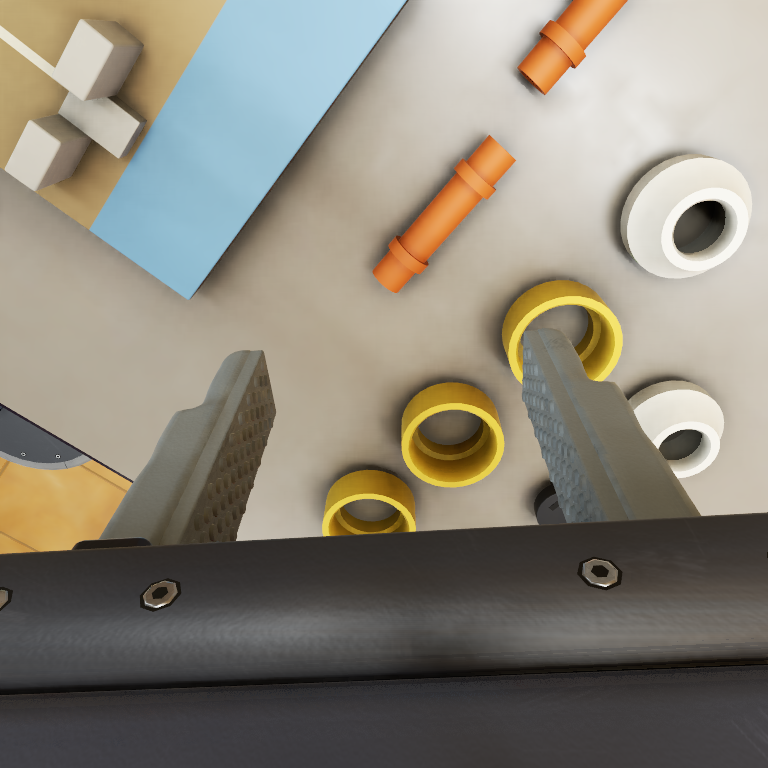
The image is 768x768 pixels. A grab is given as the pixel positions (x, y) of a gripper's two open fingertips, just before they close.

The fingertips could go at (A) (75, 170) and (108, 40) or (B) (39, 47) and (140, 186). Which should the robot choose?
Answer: B

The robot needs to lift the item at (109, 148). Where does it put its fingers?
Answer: [[39, 68], [158, 162]]

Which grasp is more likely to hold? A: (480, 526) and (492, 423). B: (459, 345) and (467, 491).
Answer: B

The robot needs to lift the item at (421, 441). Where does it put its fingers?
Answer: [[381, 432], [520, 415]]

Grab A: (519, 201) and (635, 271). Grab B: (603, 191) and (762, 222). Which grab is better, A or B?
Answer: B

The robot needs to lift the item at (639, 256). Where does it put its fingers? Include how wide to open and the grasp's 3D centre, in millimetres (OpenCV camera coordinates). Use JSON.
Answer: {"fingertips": [[627, 275], [731, 145]], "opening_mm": 63, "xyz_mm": [125, -72, 261]}

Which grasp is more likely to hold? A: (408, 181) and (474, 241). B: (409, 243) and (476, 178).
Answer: A

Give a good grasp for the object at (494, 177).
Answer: [[406, 185], [470, 242]]

